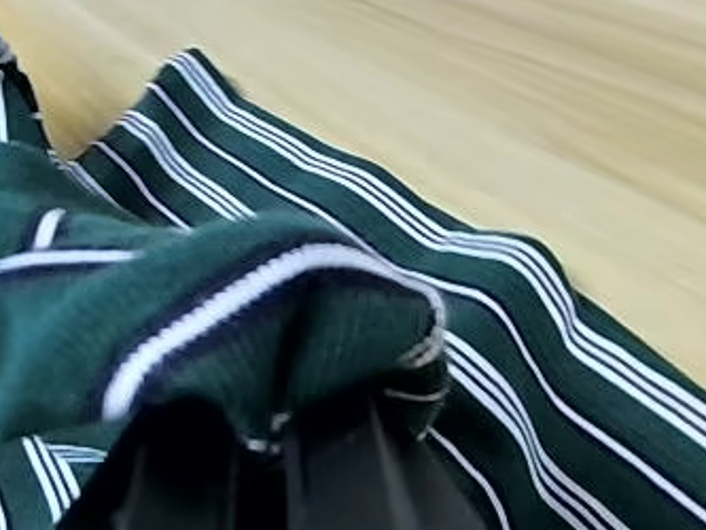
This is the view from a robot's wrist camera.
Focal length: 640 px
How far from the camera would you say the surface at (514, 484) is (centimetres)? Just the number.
15.3

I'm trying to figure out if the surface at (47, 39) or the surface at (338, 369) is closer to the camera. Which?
surface at (338, 369)

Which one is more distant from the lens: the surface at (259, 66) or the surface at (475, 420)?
surface at (259, 66)

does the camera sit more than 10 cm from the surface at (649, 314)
Yep.

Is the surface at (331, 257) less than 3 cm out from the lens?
Nope.

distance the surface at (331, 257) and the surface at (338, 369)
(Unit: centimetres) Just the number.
1.2

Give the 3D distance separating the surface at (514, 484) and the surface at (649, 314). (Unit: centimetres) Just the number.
6.9

